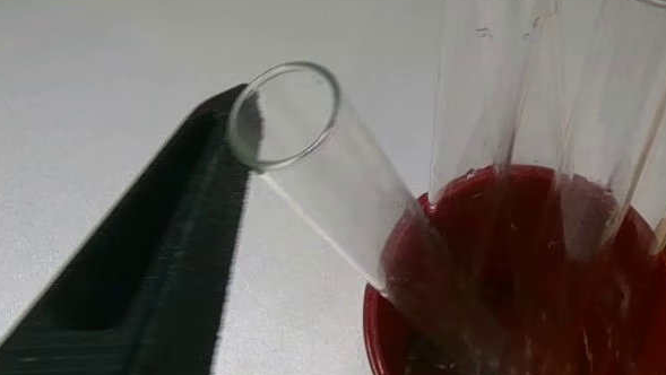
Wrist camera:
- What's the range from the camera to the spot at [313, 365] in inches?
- That's 10.7 inches.
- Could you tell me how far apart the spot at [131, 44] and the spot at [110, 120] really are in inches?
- My estimate is 1.6 inches.
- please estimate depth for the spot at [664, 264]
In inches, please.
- 7.0 inches from the camera.
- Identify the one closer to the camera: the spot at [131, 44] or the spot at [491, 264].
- The spot at [491, 264], it seems.
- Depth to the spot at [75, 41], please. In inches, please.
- I'd estimate 13.6 inches.
